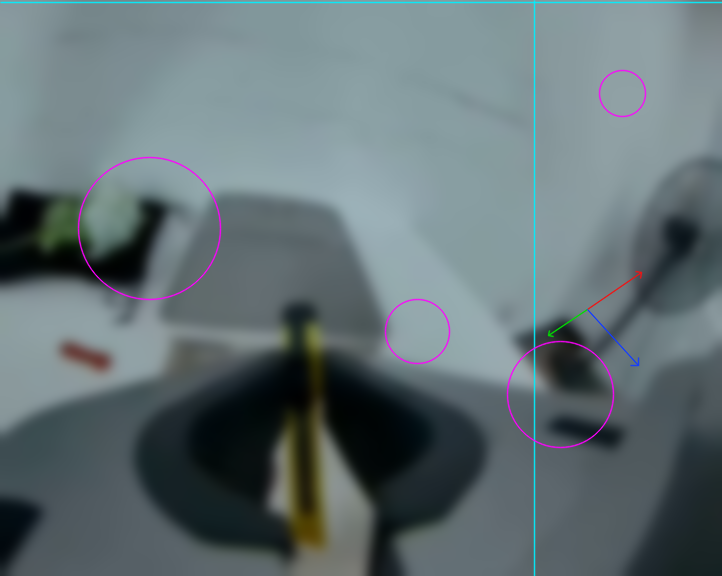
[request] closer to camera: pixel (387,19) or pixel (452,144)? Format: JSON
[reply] {"estimate": "pixel (387,19)"}
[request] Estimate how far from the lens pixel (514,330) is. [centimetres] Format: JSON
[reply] {"estimate_cm": 155.9}
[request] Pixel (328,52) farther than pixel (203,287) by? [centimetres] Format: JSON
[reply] {"estimate_cm": 10.3}
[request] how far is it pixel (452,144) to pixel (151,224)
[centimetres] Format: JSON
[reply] {"estimate_cm": 61.6}
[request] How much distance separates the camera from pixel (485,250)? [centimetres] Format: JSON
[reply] {"estimate_cm": 84.4}
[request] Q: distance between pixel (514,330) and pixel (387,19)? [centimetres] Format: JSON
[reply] {"estimate_cm": 167.5}
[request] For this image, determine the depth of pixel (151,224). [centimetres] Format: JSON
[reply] {"estimate_cm": 31.6}
